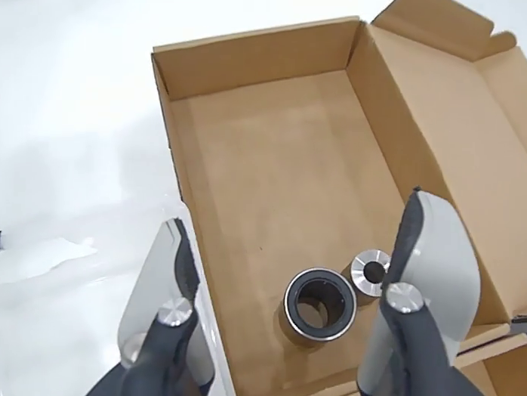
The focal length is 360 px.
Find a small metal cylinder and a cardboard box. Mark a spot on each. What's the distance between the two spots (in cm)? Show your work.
Small metal cylinder: at (317, 311), depth ≈ 30.1 cm
Cardboard box: at (303, 137), depth ≈ 37.2 cm
Offset in the image plane ≈ 16.2 cm
Depth offset = 37.2 − 30.1 = 7.1 cm
Distance = √(offset in the image plane² + depth offset²) = √(16.2² + 7.1²) = 17.7 cm
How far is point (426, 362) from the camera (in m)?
0.07
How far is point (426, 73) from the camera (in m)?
0.37
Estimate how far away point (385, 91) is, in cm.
34.6
